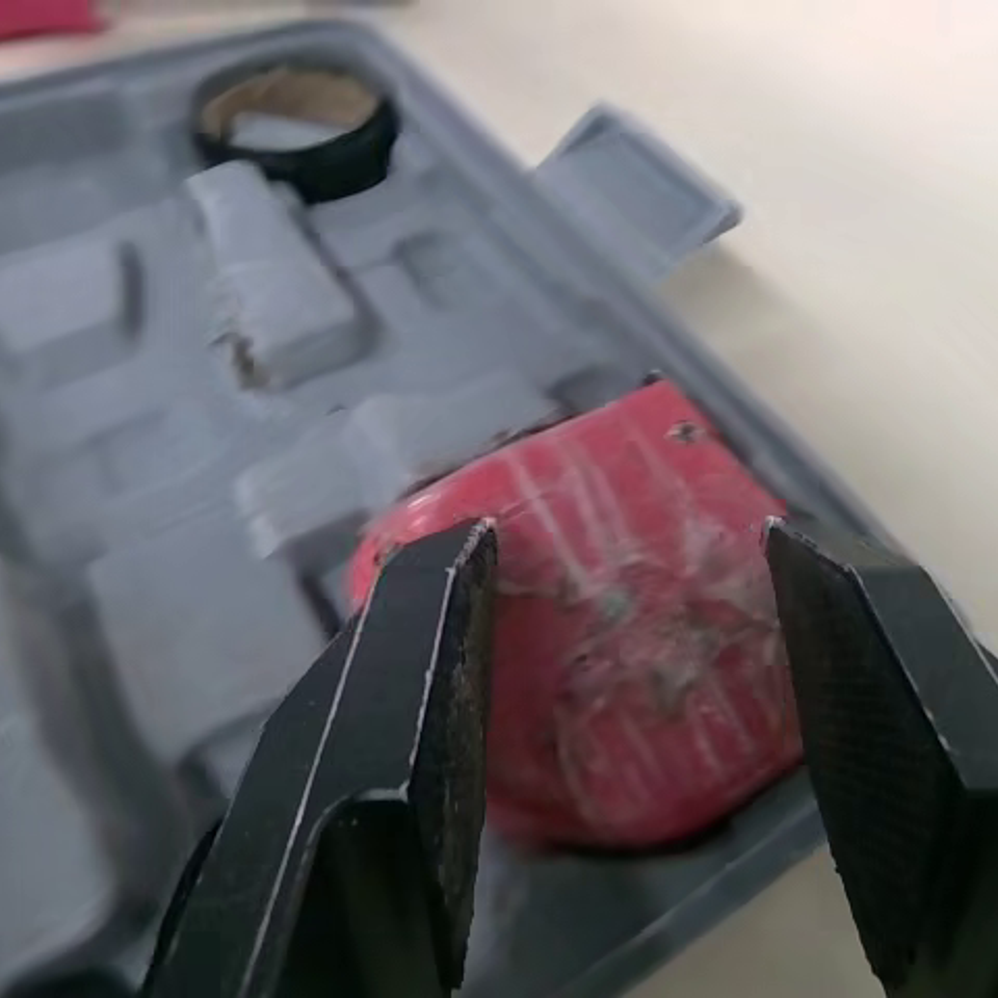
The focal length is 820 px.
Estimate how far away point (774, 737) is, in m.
0.095
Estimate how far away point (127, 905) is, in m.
0.088
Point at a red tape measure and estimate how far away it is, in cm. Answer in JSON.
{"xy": [616, 626], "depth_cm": 9.8}
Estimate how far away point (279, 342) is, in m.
0.142
